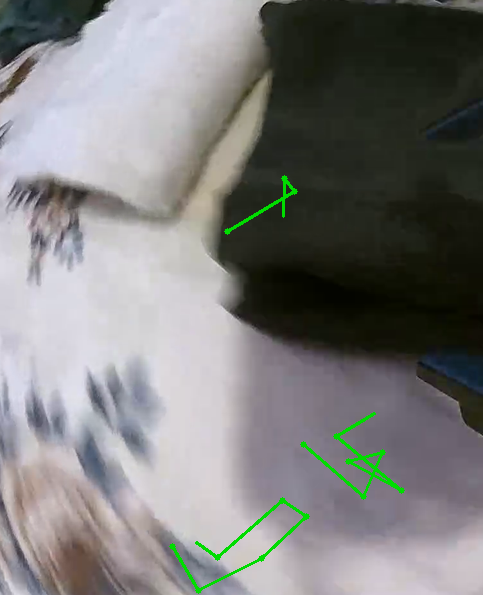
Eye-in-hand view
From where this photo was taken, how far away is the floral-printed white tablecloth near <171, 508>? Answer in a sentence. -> The range from the camera to the floral-printed white tablecloth near <171, 508> is 148 mm.
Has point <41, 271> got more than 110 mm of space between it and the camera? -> yes
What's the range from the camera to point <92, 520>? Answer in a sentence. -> In camera coordinates, point <92, 520> has a depth of 156 mm.
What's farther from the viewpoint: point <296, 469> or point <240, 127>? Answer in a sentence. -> As for point <296, 469> and point <240, 127>, the farther away is point <240, 127>.
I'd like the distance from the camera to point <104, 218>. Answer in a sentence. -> The depth at point <104, 218> is 228 mm.
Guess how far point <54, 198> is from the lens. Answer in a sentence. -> Point <54, 198> is at a depth of 256 mm.
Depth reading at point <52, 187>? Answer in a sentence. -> From the viewpoint of this photo, point <52, 187> is 264 mm away.
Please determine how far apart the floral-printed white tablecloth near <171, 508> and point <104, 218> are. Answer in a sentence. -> The estimated distance from point <104, 218> to the floral-printed white tablecloth near <171, 508> is 165 mm.
